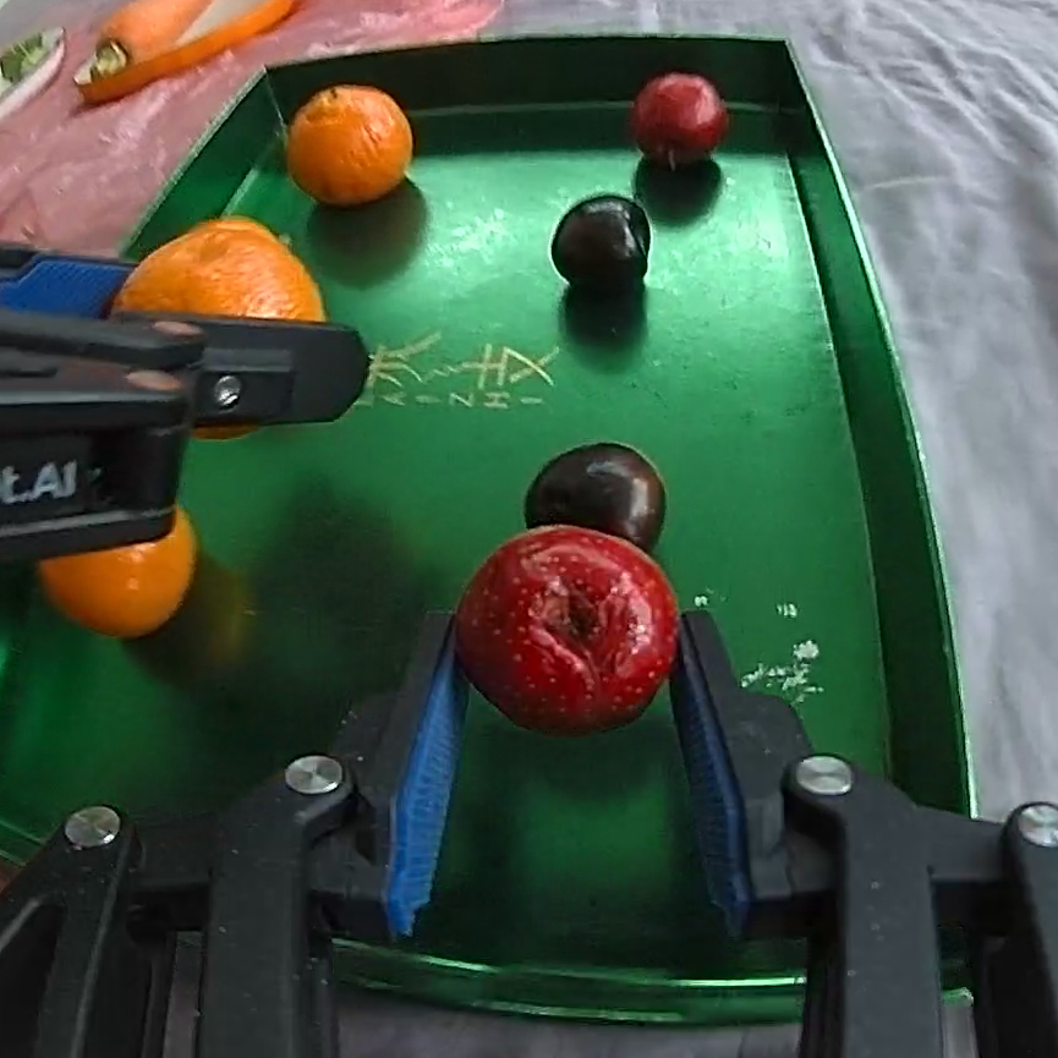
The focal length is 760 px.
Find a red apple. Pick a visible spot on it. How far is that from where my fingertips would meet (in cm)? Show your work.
Where the fingertips would meet: at (570, 646), depth ≈ 12.9 cm
Red apple: at (564, 624), depth ≈ 9.8 cm
Ahead = object depth - fingertip depth = 9.8 - 12.9 = -3.1 cm
Right of the fingertips ≈ -0.1 cm
Down from the fingertips ≈ -1.2 cm
Straight-line distance = √(ahead² + right² + down²) = √((-3.1)² + (-0.1)² + (-1.2)²) = 3.3 cm
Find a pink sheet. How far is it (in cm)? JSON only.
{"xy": [61, 188], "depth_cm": 29.1}
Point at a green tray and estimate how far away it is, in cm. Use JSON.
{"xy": [755, 376], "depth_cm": 19.0}
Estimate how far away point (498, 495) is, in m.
0.17
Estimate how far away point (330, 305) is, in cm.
22.2
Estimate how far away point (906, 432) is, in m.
0.14
